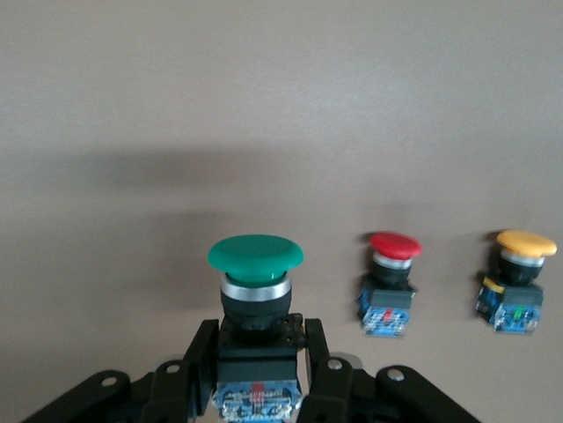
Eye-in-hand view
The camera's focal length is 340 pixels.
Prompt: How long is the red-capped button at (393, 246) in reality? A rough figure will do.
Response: roughly 4 cm

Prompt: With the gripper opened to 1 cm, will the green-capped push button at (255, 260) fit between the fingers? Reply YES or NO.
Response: NO

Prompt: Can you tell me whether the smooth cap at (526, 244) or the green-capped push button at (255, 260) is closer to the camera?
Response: the green-capped push button

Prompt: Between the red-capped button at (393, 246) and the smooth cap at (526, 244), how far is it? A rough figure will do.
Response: roughly 10 cm

